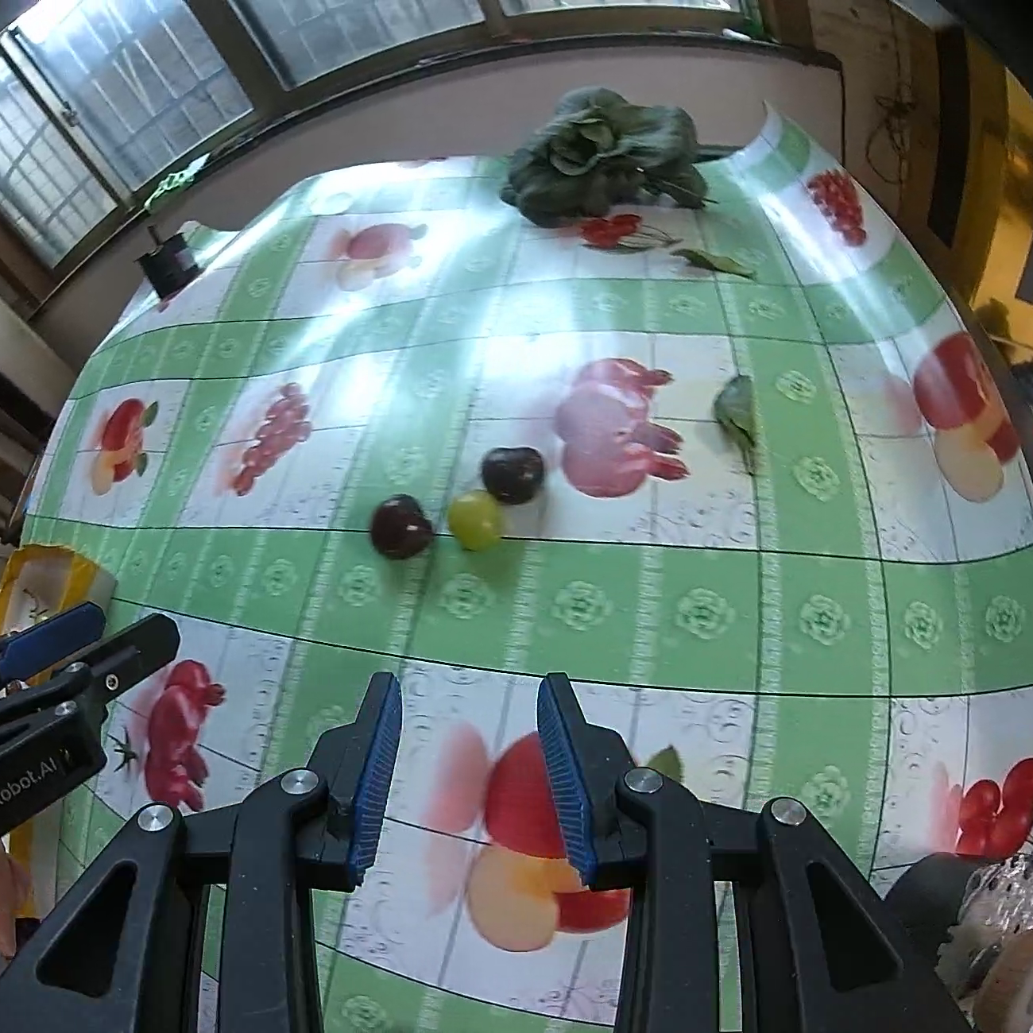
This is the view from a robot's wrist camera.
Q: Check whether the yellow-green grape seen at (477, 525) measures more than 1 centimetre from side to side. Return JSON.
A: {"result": true}
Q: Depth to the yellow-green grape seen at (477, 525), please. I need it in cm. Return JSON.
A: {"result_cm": 20}
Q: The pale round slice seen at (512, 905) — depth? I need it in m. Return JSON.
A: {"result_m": 0.15}
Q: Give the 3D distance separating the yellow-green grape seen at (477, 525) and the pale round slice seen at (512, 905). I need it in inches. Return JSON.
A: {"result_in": 6}
